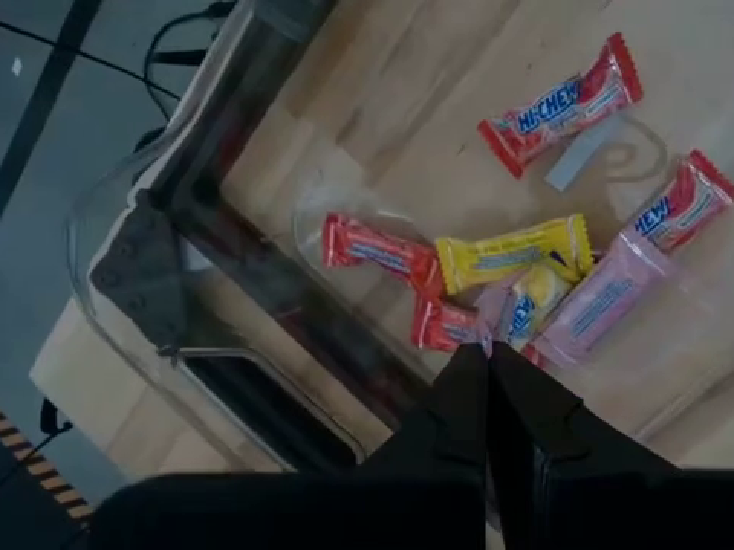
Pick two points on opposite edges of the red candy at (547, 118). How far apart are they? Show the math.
Physical span ≈ 6.2 cm
Edges: (495, 153), (632, 63)
Span in the image = √((632 - 495)² + (153 - 63)²) = 164 px
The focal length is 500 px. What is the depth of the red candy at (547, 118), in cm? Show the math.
Distance = focal length × physical span / span in the image = 500 × 6.2 / 164 = 18.9 cm
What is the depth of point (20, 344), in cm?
151.8
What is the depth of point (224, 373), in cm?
25.0
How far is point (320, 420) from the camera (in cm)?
24.9
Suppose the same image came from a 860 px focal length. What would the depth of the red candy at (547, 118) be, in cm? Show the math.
Distance = focal length × physical span / span in the image = 860 × 6.2 / 164 = 32.5 cm
